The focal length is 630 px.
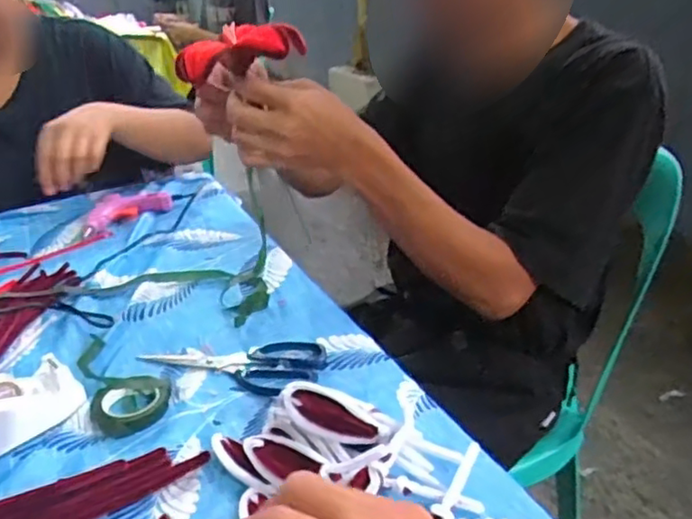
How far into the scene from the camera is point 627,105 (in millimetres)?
711

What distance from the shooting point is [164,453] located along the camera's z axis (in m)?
0.479

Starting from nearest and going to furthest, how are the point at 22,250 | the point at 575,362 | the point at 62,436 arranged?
the point at 62,436, the point at 22,250, the point at 575,362

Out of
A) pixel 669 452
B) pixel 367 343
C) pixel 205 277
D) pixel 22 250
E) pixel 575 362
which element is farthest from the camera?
pixel 669 452

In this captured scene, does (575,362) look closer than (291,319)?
No

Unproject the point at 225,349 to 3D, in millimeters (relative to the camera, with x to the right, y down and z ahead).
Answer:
(-118, 88, 611)

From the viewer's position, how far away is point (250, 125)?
0.577m

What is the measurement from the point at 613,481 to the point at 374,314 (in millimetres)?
751

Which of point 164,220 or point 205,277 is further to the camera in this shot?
point 164,220

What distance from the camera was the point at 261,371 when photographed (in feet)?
1.868

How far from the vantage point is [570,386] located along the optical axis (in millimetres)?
930

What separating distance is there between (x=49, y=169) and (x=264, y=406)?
18.98 inches

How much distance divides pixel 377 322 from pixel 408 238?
34.1 cm

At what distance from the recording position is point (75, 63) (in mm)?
1159

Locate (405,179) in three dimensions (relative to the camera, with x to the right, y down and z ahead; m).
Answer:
(0.058, -0.078, 0.622)

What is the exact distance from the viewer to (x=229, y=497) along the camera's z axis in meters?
0.435

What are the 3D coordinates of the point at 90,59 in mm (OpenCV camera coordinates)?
(-486, -381, 1170)

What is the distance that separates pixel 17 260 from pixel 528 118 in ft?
2.150

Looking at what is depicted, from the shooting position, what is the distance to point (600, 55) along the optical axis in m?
0.705

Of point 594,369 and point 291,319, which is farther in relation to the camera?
point 594,369

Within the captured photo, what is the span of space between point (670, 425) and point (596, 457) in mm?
197

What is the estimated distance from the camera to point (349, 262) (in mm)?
2444

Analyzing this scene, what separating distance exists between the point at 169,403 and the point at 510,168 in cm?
47.0
